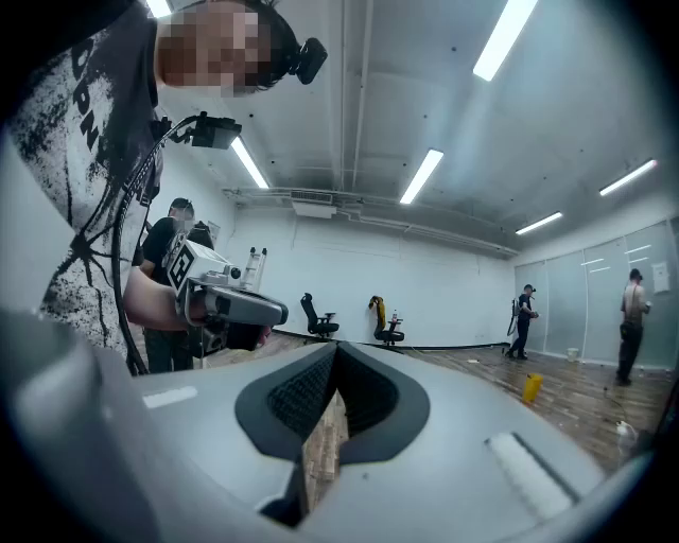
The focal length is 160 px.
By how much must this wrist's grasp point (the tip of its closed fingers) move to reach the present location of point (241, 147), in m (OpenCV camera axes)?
(-1.600, -2.011, 1.903)

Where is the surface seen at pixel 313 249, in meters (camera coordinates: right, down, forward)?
(-0.663, -0.453, 3.990)

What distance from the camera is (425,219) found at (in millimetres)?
3780

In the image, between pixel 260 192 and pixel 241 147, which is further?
pixel 260 192

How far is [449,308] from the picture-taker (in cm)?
356.4

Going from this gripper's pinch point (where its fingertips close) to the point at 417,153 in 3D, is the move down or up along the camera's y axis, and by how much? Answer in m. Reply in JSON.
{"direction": "up", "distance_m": 2.101}

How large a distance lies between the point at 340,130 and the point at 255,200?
10.478 ft

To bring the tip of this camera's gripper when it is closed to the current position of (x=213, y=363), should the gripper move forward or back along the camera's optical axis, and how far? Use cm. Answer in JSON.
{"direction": "forward", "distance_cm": 167.8}

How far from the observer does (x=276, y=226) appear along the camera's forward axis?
415.9 centimetres

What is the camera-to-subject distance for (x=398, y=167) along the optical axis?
272.7 cm

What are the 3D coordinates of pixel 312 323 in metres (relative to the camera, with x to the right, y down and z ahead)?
(-0.589, 1.216, 3.320)

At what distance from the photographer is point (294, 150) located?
261.7 cm

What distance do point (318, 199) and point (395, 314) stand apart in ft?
10.365

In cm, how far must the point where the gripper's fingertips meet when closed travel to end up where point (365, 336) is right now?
377.7

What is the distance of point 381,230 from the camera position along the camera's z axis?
4046 mm

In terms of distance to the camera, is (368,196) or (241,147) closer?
(241,147)

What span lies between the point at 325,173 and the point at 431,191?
2.401 meters

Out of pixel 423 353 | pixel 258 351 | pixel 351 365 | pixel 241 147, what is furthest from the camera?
pixel 423 353

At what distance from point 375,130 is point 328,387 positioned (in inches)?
123.37

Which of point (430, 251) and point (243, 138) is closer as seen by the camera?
point (243, 138)

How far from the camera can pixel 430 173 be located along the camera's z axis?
196.5cm

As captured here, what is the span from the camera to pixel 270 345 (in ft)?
10.013

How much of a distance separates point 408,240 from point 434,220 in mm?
885

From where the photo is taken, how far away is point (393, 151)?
2.420 metres

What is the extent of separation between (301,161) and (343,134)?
1069 millimetres

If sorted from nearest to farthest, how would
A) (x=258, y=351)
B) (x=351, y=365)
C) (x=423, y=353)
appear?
(x=351, y=365), (x=258, y=351), (x=423, y=353)

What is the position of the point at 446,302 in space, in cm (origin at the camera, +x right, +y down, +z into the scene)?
(270.3, 89.5, 359.8)
